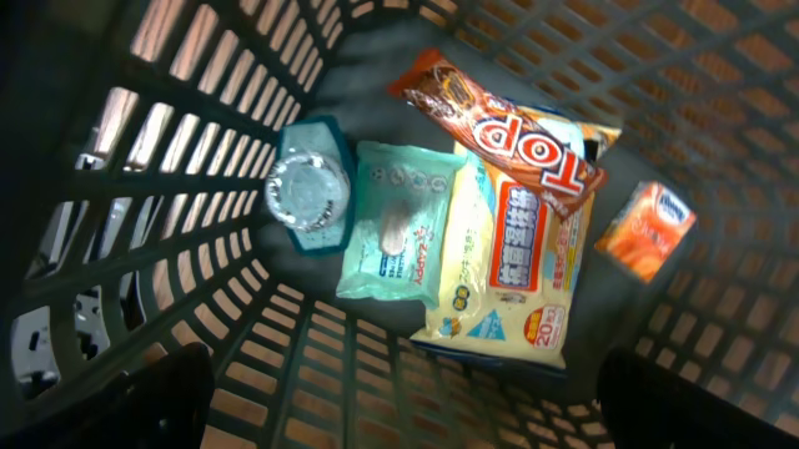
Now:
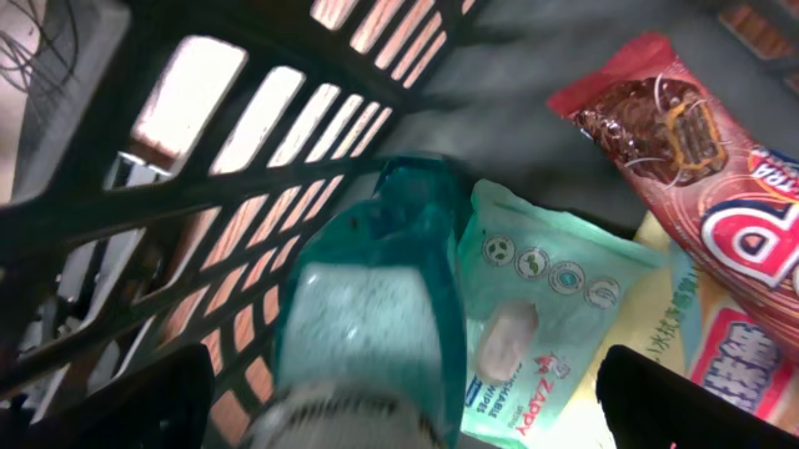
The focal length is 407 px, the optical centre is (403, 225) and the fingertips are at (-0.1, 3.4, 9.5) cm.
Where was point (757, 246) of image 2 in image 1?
[499, 138]
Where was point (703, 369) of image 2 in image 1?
[503, 217]
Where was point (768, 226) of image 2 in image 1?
[500, 127]
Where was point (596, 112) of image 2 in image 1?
[410, 89]
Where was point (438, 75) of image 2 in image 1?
[323, 85]
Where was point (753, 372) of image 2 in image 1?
[528, 213]
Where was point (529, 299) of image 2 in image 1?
[401, 197]
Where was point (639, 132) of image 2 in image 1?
[433, 94]
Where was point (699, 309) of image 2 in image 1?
[490, 183]
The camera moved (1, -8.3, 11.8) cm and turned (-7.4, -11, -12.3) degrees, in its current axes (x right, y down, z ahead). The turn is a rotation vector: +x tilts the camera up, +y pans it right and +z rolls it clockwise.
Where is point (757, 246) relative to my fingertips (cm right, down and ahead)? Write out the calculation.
Match in image 1: (499, 138)
Lens distortion: small
Without the rotation = (499, 138) rotated by (7.4, 11, 12.3) degrees = (616, 107)
Parallax in x = 616 - 757 = -141 px
Pixels from centre = 616 - 403 = 213 px
Depth = (focal length * move right - pixels from centre * move ahead) / parallax = (407 * 1 - 213 * 11.8) / (-141) = (407 - 2513.4) / (-141) = -2106.4 / (-141) = 14.9 cm
Right of the camera ≈ 13.2 cm
Down from the camera ≈ 0.8 cm
Offset = (right, down, depth) - fingertips = (13.2, 0.8, 14.9) - (-0.1, 3.4, 9.5) = (13.3, -2.6, 5.4) cm
Would the fingertips close on that exact spot? no
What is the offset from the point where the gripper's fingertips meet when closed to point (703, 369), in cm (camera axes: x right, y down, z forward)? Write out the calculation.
Match in image 1: (503, 217)
Lens distortion: small
Without the rotation = (503, 217) rotated by (7.4, 11, 12.3) degrees = (597, 194)
Parallax in y = 194 - 369 = -175 px
Pixels from centre = 194 - 225 = -31 px
Depth = (focal length * move down - pixels from centre * move ahead) / parallax = (407 * (-8.3) - (-31) * 11.8) / (-175) = (-3378.1 - (-365.8)) / (-175) = -3012.3 / (-175) = 17.2 cm
Right of the camera ≈ 12.9 cm
Down from the camera ≈ 6.2 cm
Offset = (right, down, depth) - fingertips = (12.9, 6.2, 17.2) - (-0.1, 3.4, 9.5) = (13.0, 2.8, 7.7) cm
Would the fingertips close on that exact spot? no
